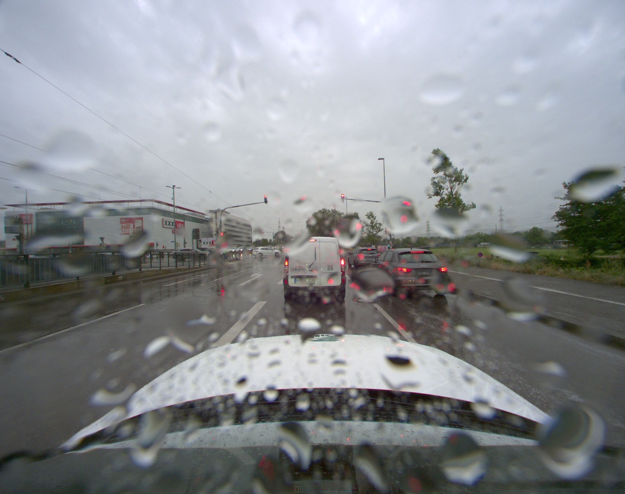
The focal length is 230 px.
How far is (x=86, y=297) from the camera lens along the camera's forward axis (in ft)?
24.5

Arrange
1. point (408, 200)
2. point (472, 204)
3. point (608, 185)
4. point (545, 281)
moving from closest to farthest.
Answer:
point (545, 281), point (472, 204), point (408, 200), point (608, 185)

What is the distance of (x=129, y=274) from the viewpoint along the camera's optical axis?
34.0 ft

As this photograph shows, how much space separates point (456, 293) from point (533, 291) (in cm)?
212

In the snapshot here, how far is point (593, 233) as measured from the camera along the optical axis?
2780 cm

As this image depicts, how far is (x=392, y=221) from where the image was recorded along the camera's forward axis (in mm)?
23408

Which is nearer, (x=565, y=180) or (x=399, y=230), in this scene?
(x=399, y=230)

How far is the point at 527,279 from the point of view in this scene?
8.15m

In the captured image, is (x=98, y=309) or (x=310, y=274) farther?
(x=98, y=309)

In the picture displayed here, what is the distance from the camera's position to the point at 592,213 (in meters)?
28.2

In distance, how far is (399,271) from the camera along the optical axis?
6.73m

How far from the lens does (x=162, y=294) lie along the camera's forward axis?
1281cm

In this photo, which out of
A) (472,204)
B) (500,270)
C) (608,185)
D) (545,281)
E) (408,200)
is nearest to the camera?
(545,281)

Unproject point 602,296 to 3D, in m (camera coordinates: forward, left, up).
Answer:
(5.56, -6.79, -1.20)

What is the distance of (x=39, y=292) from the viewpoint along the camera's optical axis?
275 inches

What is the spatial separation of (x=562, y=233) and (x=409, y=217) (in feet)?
93.0

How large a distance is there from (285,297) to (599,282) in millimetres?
9376

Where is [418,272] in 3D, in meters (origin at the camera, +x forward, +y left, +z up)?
(6.55, -2.84, -0.74)

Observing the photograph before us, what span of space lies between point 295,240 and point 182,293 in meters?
4.43

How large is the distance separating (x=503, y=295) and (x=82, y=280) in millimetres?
13420

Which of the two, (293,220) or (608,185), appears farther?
(608,185)

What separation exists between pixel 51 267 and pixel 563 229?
47.2 m

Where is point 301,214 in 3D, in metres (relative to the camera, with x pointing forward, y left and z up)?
(6.26, 0.42, 0.83)
